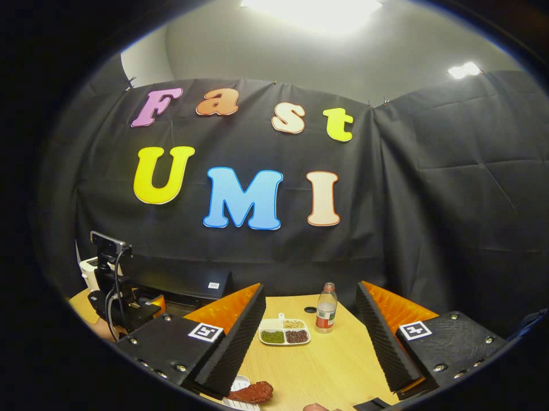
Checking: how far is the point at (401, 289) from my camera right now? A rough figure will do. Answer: Around 617 mm.
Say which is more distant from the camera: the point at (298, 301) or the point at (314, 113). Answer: The more distant is the point at (314, 113).
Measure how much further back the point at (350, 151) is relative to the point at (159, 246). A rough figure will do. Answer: 177 mm, approximately.
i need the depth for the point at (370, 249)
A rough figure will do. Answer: 809 mm.
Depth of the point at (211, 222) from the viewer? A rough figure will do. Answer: The depth is 738 mm.
